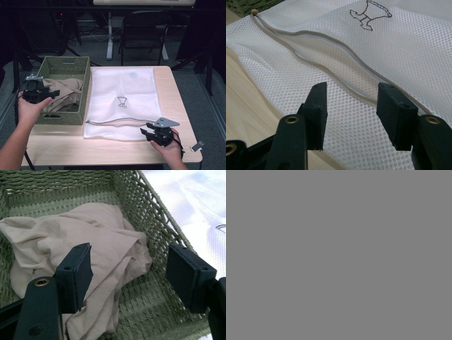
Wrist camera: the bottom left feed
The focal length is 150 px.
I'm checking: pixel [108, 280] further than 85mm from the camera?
Yes
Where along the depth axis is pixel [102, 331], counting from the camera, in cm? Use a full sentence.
The distance between the lens and pixel [102, 331] is 19.7cm.
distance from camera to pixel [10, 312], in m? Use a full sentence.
Looking through the camera, pixel [10, 312] is about 0.069m away.
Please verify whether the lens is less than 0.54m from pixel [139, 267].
Yes
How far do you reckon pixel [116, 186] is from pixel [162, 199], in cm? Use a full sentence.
distance from pixel [116, 186] to pixel [162, 199] is roughly 12.5cm
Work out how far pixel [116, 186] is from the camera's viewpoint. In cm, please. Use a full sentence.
The z-distance from the camera to pixel [116, 186] is 37.1cm.
